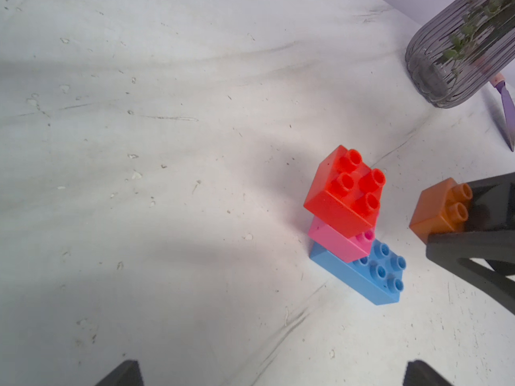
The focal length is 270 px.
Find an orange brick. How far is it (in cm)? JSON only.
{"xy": [440, 214], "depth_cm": 13.8}
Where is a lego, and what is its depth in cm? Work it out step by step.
Location: (342, 200)
Edge pixels: (326, 223), (368, 166)
Apparent size = √((368 − 326)² + (223 − 166)²) = 71 px
Real size ≈ 3.6 cm
Distance = focal length × real size ÷ apparent size = 270 × 3.6 ÷ 71 = 13.7 cm
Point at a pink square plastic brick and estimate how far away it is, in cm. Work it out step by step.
Location: (350, 249)
Edge pixels: (308, 234), (370, 248)
Apparent size = √((370 − 308)² + (248 − 234)²) = 64 px
Real size ≈ 3.6 cm
Distance = focal length × real size ÷ apparent size = 270 × 3.6 ÷ 64 = 15.2 cm
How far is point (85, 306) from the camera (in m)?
0.115
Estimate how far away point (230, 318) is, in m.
0.142
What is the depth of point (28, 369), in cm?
10.1
